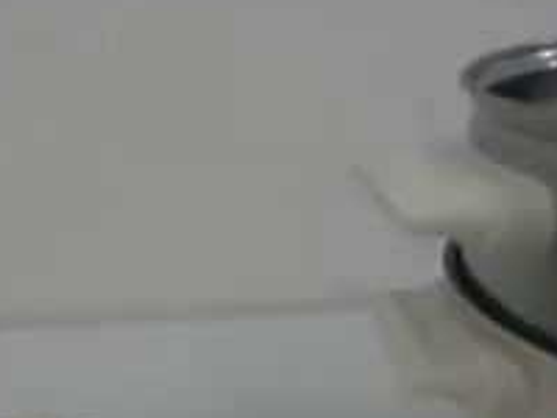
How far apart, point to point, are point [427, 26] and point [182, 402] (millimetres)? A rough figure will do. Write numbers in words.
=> Three hundred ten millimetres.
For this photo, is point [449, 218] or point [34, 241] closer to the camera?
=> Point [449, 218].
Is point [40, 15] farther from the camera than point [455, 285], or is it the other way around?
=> Point [40, 15].
